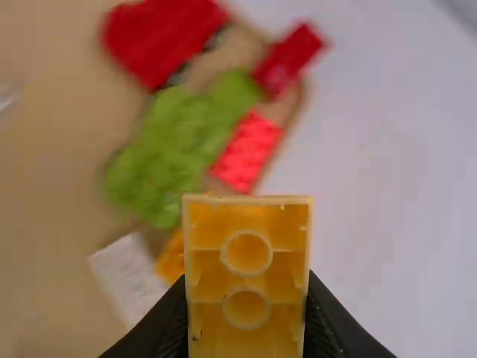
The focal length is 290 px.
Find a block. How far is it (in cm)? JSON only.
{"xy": [247, 246], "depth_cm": 7.7}
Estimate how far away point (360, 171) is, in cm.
27.1
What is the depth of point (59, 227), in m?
0.20
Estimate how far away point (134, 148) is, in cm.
19.0
